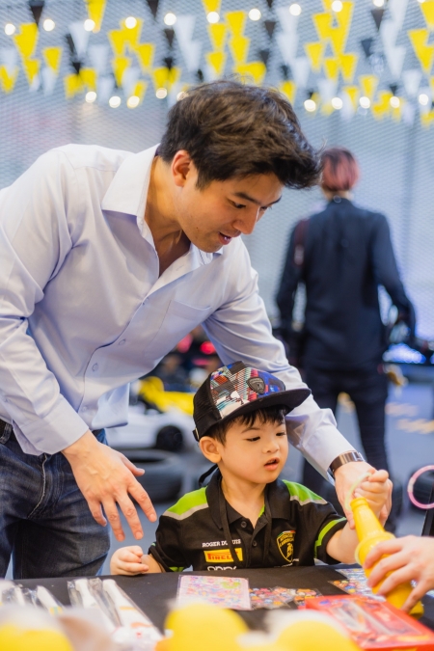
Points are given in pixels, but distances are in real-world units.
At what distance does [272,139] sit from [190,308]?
1.60 feet

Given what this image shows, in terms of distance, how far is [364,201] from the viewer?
9312mm

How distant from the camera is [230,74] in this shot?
1739mm

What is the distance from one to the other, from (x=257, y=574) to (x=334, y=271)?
2380mm

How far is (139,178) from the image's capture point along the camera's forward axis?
159 centimetres

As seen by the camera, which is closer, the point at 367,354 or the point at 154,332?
the point at 154,332

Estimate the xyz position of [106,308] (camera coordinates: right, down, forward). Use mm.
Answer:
(-251, -39, 1630)

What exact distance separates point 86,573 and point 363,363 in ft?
6.77

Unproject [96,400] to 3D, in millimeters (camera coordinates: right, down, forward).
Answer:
(-283, 177, 1694)

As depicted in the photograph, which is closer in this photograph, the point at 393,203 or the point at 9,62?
the point at 9,62

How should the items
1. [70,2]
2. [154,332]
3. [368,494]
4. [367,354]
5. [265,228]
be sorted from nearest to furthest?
[368,494], [154,332], [367,354], [70,2], [265,228]

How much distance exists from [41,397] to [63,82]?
7.99m

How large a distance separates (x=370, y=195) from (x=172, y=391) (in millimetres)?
4343

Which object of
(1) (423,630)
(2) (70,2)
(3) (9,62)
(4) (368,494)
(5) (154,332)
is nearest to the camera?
(1) (423,630)

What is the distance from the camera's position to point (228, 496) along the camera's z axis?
1.73 metres

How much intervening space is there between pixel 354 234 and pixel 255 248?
5.90 meters

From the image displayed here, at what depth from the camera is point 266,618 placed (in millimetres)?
1122

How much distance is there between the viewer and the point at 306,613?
2.74ft

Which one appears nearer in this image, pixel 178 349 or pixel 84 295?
pixel 84 295

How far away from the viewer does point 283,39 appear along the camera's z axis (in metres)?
5.62

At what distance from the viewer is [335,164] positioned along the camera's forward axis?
3475mm

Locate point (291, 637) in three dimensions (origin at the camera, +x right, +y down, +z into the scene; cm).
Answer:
(8, 33, 76)

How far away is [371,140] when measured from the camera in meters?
9.14
